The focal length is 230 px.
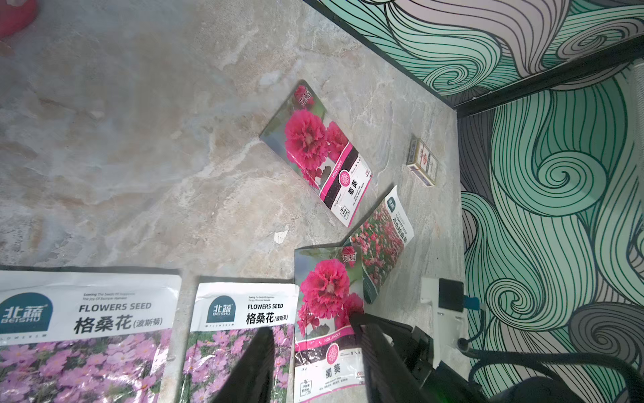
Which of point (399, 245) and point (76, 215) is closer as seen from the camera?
point (76, 215)

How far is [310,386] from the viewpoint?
0.28m

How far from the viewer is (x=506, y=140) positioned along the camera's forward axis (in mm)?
587

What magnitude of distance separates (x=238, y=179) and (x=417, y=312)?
1.350ft

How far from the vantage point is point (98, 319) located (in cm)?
17.2

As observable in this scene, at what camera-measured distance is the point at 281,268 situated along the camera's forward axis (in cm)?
27.0

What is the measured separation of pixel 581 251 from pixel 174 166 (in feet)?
2.53

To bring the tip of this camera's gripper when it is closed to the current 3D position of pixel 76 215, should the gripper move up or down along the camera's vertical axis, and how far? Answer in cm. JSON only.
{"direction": "up", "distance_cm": 4.3}

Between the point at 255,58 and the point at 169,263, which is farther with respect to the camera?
the point at 255,58

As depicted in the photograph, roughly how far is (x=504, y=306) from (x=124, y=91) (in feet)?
2.75

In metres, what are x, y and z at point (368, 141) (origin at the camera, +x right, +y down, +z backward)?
(0.086, -0.100, -0.386)

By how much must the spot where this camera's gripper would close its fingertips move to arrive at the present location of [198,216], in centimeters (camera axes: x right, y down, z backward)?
(-11.8, -3.9, -12.5)

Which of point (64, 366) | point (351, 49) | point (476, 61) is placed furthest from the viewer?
point (476, 61)

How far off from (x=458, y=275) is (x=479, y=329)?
194 mm

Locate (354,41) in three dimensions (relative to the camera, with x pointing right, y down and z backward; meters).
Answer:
(0.062, -0.260, -0.383)

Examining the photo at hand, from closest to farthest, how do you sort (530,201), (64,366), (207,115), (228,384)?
(228,384) < (64,366) < (207,115) < (530,201)

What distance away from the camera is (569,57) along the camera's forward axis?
1.590 ft

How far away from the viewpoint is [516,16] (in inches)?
15.61

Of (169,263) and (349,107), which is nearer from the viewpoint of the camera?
(169,263)

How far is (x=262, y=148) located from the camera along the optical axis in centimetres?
26.7

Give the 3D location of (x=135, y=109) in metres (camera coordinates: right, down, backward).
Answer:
(-0.160, -0.078, -0.197)

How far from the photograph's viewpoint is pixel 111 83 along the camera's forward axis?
189mm

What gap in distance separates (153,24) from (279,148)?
0.514 ft

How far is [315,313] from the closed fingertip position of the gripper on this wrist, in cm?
21.5

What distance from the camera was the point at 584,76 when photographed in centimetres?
49.0

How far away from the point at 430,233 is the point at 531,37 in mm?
406

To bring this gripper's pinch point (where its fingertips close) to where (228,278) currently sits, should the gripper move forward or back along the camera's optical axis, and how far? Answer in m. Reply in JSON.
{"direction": "forward", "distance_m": 0.138}
